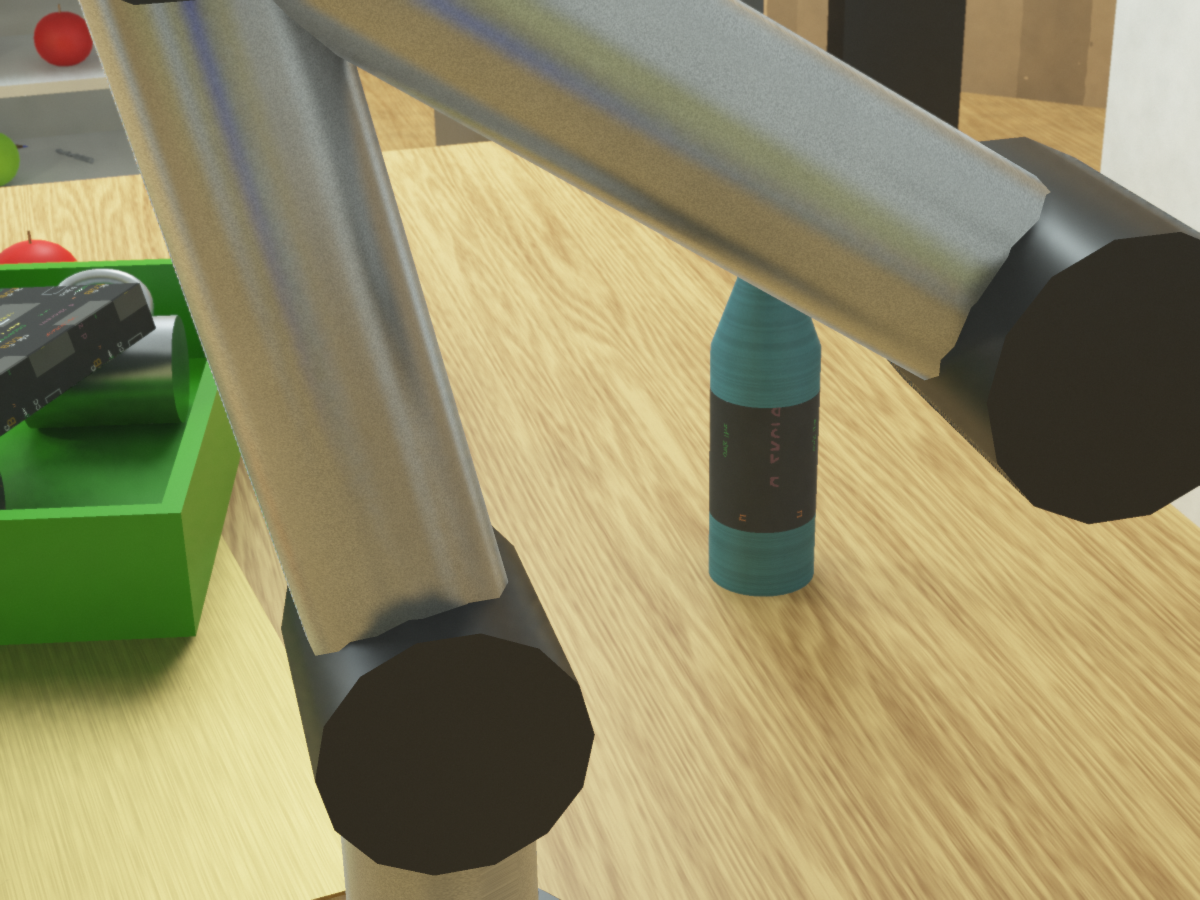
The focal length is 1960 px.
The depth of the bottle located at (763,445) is 104.9 centimeters.
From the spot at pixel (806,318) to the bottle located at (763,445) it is 7.2 centimeters.
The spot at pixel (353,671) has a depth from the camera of 64.3 centimeters.
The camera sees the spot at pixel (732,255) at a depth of 59.7 centimeters.
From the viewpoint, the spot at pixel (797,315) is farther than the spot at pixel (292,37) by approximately 46.7 centimeters.
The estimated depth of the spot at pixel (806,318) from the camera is 103.9 centimeters.
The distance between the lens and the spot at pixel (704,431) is 128.8 centimeters.
